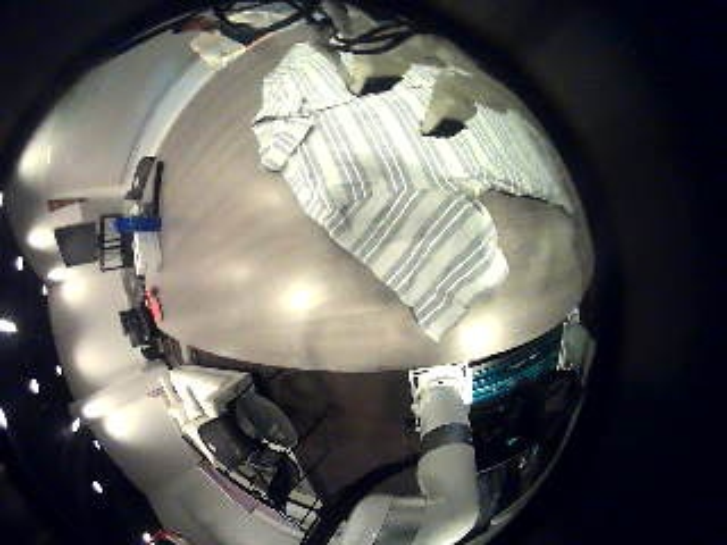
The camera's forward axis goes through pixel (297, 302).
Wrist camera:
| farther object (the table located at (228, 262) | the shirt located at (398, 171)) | The table |
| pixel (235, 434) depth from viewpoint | 42.1 in |
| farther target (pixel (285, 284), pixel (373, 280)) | Pixel (285, 284) |
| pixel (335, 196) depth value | 8.5 in |
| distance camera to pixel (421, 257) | 7.2 in |
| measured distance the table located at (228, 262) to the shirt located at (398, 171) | 14.6 in |
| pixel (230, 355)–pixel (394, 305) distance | 17.0 in |
